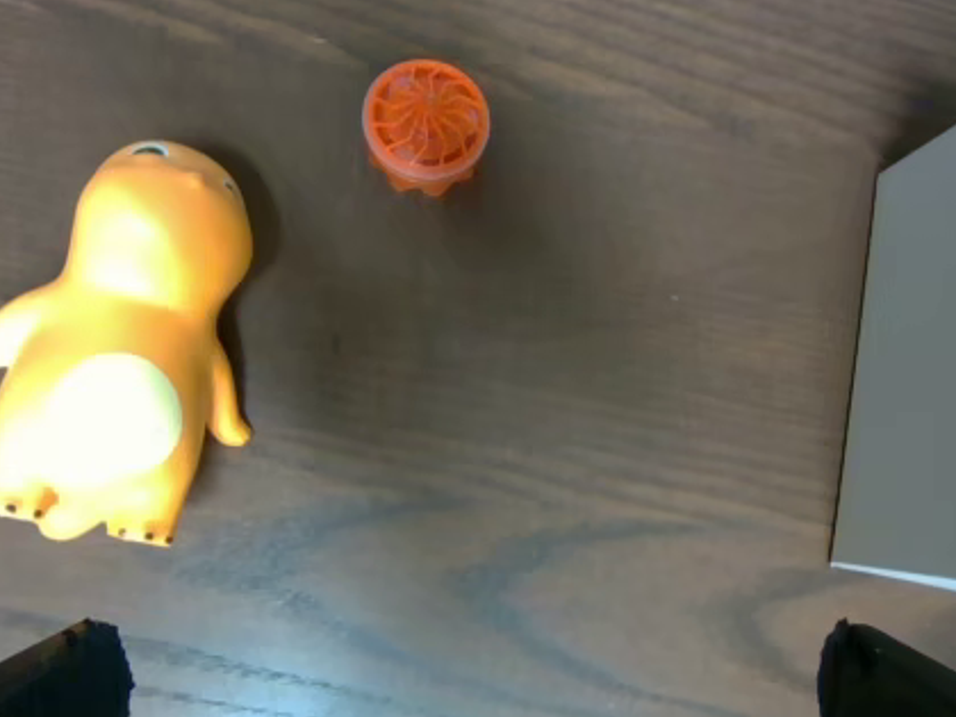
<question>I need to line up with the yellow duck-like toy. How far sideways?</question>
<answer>left: 0.110 meters</answer>
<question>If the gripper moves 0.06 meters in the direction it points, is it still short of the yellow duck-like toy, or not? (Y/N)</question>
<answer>Y</answer>
